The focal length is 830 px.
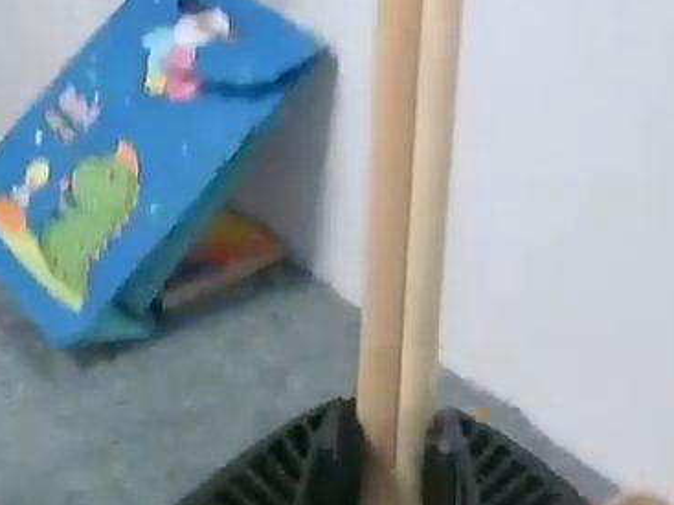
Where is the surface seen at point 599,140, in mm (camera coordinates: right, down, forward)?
(149, -64, 459)

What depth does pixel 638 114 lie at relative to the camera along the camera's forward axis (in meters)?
0.436

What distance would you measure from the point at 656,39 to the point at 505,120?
4.33 inches

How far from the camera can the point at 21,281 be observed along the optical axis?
2.046ft

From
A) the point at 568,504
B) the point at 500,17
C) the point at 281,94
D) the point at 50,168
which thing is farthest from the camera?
the point at 50,168

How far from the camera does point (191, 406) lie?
22.15 inches

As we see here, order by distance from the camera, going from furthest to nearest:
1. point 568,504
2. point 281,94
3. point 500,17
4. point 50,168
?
point 50,168 → point 281,94 → point 500,17 → point 568,504

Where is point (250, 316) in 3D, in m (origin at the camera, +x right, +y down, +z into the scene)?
(-0.064, 0.049, 0.640)

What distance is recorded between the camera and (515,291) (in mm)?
543

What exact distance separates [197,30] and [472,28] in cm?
21.2

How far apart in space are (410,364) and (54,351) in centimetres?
52.3

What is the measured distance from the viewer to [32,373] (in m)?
0.581

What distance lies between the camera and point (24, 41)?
0.938 meters

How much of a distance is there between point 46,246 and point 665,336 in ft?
1.416

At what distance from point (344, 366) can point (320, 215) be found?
0.418 ft

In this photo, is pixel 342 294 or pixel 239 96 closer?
pixel 239 96

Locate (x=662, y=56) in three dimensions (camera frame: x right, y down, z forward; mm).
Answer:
(168, -103, 415)

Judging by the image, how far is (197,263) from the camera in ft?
2.201

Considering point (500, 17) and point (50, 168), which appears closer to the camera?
point (500, 17)

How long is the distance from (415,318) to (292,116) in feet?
1.760

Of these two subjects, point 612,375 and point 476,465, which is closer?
point 476,465

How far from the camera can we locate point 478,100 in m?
0.511

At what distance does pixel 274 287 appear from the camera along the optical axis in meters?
0.672
